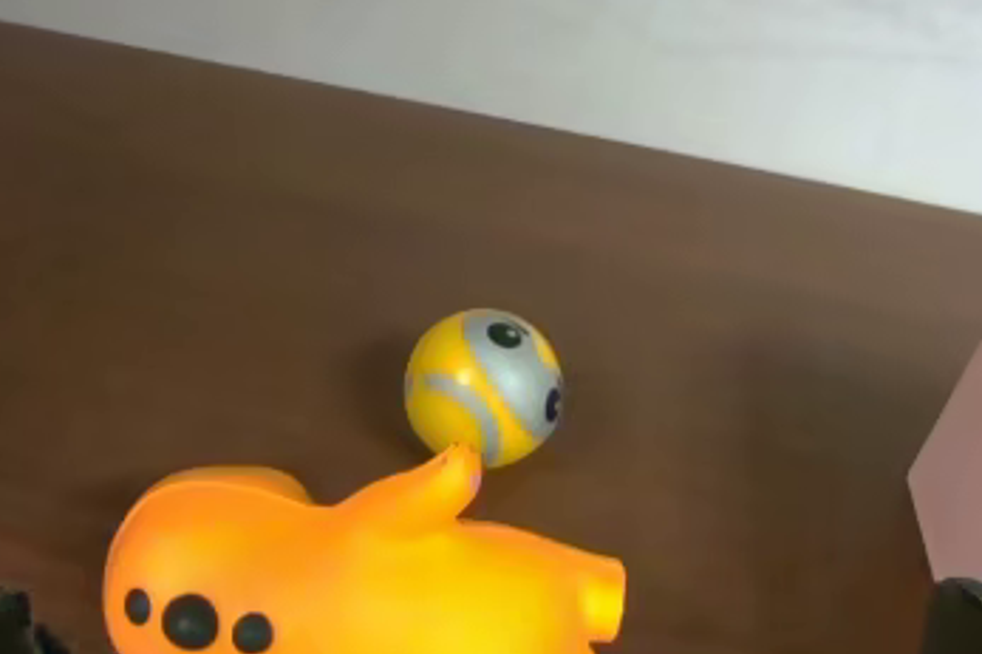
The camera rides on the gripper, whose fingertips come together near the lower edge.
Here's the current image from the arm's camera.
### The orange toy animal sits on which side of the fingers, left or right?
left

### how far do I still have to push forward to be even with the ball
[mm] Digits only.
195

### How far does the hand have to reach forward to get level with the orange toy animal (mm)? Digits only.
90

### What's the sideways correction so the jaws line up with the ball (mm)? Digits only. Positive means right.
-3

